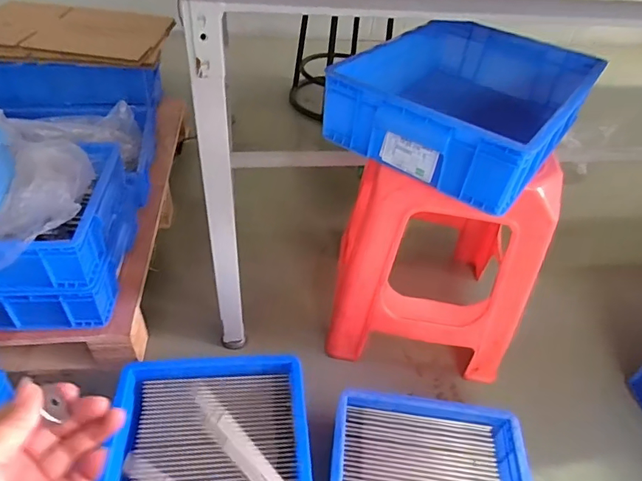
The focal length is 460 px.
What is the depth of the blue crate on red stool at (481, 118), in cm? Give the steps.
Opposite edges: (329, 66), (544, 162)
True span parallel to the image plane ≈ 37.6 cm
Span in pixels = sqrt((544 - 329)^2 + (162 - 66)^2) = 235 px
Distance = focal length * true span / span in pixels = 460 * 37.6 / 235 = 73.6 cm
